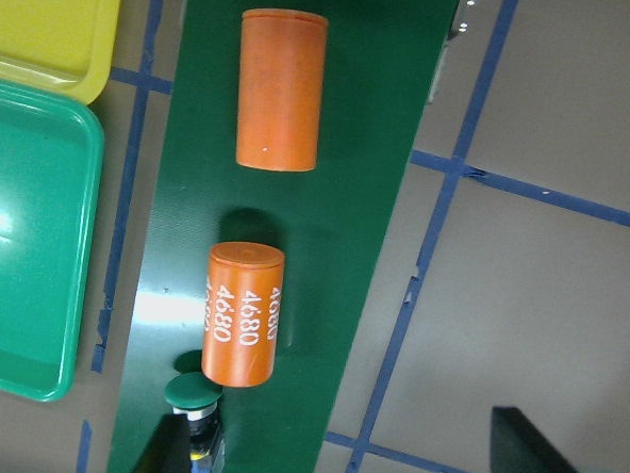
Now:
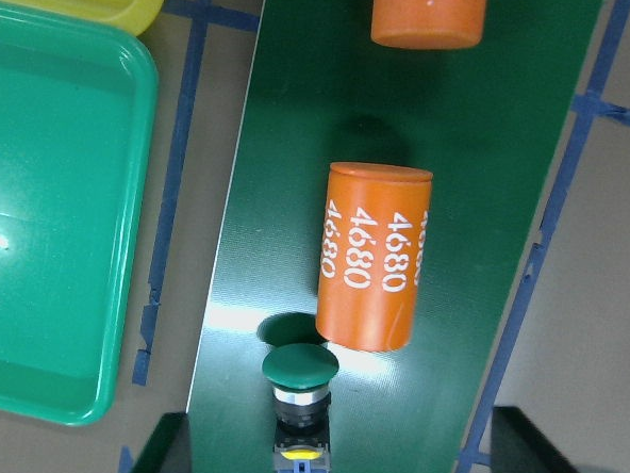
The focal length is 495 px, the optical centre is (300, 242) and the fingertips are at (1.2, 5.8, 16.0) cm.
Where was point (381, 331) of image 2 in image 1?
[240, 373]
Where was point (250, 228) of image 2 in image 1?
[161, 276]
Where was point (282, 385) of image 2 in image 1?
[177, 405]
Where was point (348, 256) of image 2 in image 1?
[216, 318]
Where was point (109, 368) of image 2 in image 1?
[68, 359]
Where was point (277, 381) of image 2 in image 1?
[173, 403]
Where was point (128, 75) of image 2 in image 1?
[82, 132]
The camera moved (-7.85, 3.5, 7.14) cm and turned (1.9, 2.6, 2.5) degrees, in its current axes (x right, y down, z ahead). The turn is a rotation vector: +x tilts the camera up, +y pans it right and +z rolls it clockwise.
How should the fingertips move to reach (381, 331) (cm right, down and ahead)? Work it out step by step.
Match in image 1: (240, 373)
Lens distortion: small
Without the rotation = (240, 373) rotated by (-1.9, -2.6, -2.5) degrees = (223, 395)
Disparity in x = 223 − 381 = -158 px
Pixels from centre = 223 − 300 = -77 px
Depth = (focal length × move right − pixels from centre × move ahead) / disparity = (495 × (-7.85) − (-77) × 7.14) / (-158) = (-3885.75 − (-549.78)) / (-158) = -3335.97 / (-158) = 21.1 cm
Right of the camera = (x − centre x) × depth / focal length = (381 − 300) × 21.1 / 495 = 3.5 cm
Down from the camera = (y − centre y) × depth / focal length = (331 − 242) × 21.1 / 495 = 3.8 cm
Offset = (right, down, depth) − fingertips = (3.5, 3.8, 21.1) − (1.2, 5.8, 16.0) = (2.3, -2.0, 5.1) cm
Would closing now pinch that exact spot? no
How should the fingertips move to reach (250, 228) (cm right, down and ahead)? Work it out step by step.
Match in image 1: (161, 276)
Lens distortion: small
Without the rotation = (161, 276) rotated by (-1.9, -2.6, -2.5) degrees = (138, 300)
Disparity in x = 138 − 250 = -112 px
Pixels from centre = 138 − 300 = -162 px
Depth = (focal length × move right − pixels from centre × move ahead) / disparity = (495 × (-7.85) − (-162) × 7.14) / (-112) = (-3885.75 − (-1156.68)) / (-112) = -2729.07 / (-112) = 24.4 cm
Right of the camera = (x − centre x) × depth / focal length = (250 − 300) × 24.4 / 495 = -2.5 cm
Down from the camera = (y − centre y) × depth / focal length = (228 − 242) × 24.4 / 495 = -0.7 cm
Offset = (right, down, depth) − fingertips = (-2.5, -0.7, 24.4) − (1.2, 5.8, 16.0) = (-3.7, -6.5, 8.4) cm
Would closing now pinch that exact spot? no
